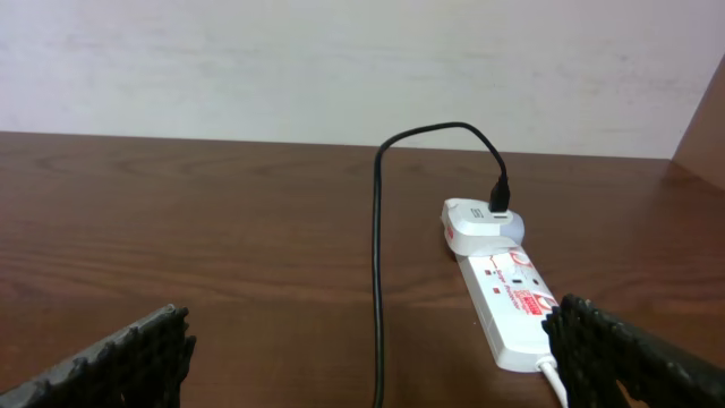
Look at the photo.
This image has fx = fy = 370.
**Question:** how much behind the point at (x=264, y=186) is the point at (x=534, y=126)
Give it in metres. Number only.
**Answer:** 0.126

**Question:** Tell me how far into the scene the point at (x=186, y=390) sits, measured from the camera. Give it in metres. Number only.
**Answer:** 0.246

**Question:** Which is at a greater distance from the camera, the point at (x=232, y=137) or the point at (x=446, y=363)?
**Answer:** point at (x=232, y=137)

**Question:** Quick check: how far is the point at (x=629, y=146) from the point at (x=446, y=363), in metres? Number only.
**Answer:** 0.582

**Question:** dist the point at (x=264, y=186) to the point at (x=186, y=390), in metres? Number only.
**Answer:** 0.281

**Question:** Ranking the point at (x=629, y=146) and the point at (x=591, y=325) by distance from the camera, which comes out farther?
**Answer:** point at (x=629, y=146)

